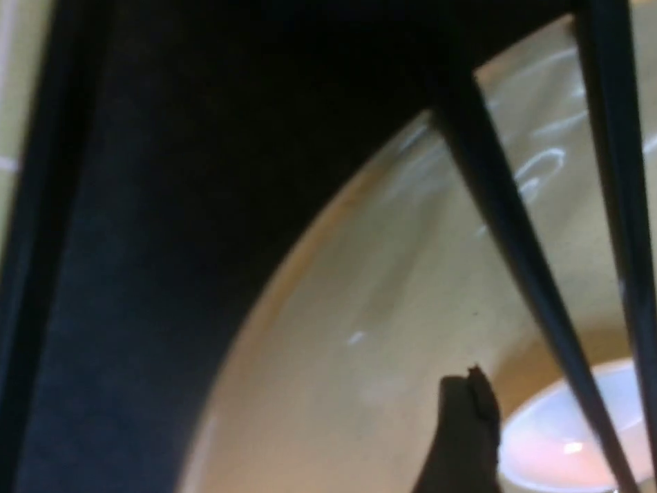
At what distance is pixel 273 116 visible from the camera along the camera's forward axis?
0.540ft

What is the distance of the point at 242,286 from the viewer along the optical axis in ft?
0.571

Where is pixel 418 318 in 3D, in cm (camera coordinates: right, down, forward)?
(2.7, 2.1, 18.4)

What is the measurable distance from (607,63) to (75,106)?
13.9 centimetres

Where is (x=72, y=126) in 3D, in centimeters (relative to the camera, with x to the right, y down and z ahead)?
(-6.2, -2.9, 16.1)

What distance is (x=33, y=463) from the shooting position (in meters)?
0.177

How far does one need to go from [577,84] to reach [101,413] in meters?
0.158

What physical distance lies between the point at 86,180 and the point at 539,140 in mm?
121

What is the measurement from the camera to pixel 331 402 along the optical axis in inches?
7.35

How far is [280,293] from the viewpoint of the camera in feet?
0.581

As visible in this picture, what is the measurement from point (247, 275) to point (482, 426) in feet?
0.310

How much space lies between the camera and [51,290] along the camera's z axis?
0.168 m

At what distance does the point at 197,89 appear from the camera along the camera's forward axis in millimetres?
162

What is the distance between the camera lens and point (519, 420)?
0.188 m

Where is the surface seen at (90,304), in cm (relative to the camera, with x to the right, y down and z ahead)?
(-6.2, 1.5, 17.0)

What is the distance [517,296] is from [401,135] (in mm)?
60

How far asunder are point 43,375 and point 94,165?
0.057 m

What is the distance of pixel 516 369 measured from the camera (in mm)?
188
